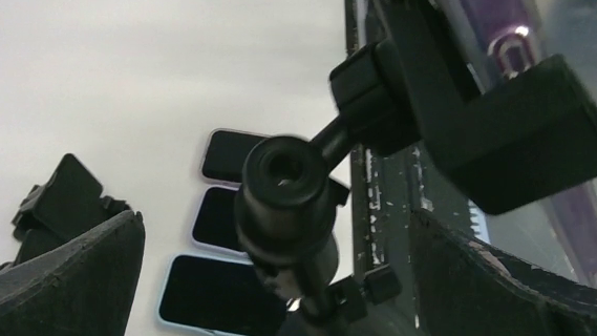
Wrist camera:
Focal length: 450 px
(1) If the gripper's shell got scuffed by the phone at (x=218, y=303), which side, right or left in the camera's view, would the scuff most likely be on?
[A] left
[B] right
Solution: [A]
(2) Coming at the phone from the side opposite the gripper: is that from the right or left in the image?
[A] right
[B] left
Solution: [B]
